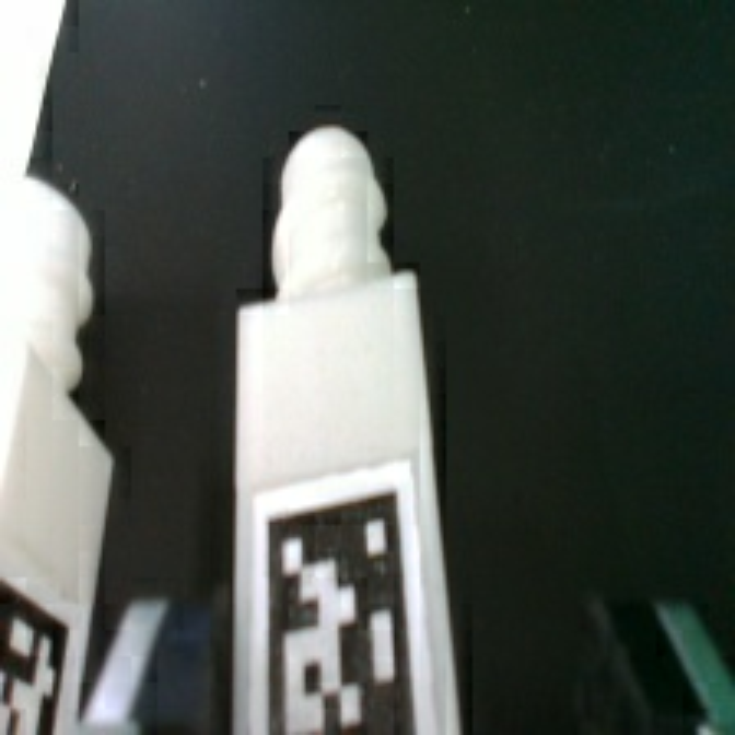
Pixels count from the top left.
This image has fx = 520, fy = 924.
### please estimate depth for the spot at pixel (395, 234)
128 mm

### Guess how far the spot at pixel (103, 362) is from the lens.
122 mm

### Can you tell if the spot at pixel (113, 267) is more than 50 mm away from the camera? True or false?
true

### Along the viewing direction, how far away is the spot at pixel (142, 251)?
131 mm

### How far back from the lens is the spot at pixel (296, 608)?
77 mm

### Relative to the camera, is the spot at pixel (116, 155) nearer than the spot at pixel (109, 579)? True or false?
false

